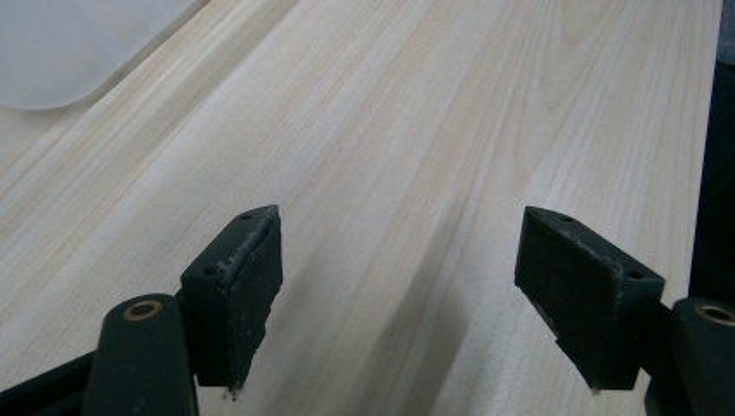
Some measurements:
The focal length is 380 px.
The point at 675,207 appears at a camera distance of 151 millimetres.
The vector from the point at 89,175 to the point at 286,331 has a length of 86 millimetres.
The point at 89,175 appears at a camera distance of 127 millimetres.
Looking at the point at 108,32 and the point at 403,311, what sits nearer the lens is the point at 403,311.
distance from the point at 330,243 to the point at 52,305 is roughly 85 millimetres
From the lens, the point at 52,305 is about 111 millimetres away.
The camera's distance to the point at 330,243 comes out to 128 millimetres.
